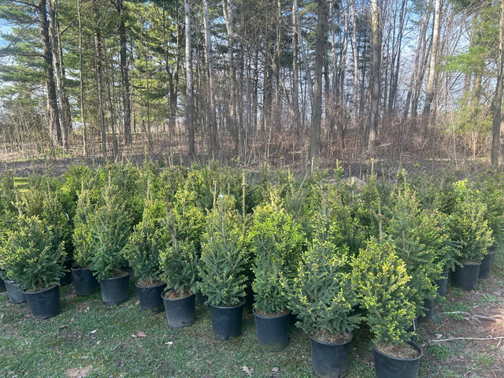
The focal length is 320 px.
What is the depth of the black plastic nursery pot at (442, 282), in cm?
426.6
